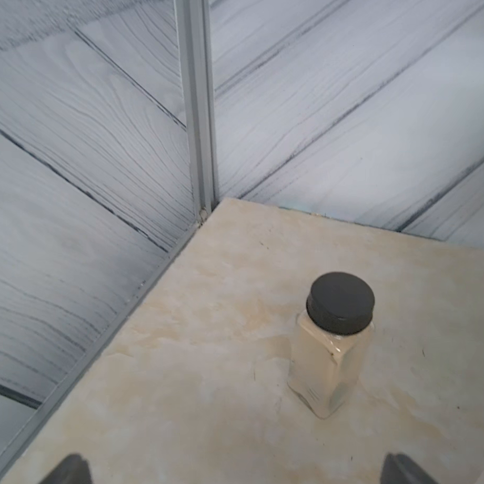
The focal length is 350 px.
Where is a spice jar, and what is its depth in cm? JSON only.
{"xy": [334, 328], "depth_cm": 22.0}
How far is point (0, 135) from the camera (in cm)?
24.7
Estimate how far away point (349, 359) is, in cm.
22.8
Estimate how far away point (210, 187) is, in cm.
49.1
